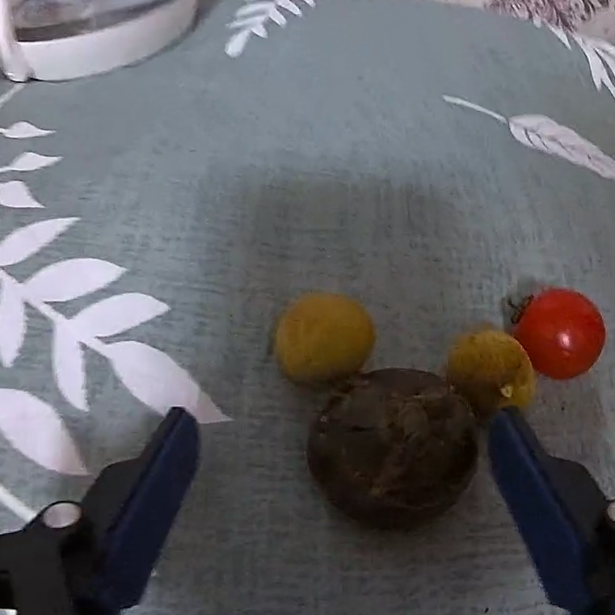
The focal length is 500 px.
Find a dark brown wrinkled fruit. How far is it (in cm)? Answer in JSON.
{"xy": [393, 455], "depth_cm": 11.0}
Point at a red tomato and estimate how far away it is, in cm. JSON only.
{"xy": [559, 332], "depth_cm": 14.0}
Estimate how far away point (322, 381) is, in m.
0.133
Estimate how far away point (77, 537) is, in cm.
6.6
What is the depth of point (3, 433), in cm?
11.8
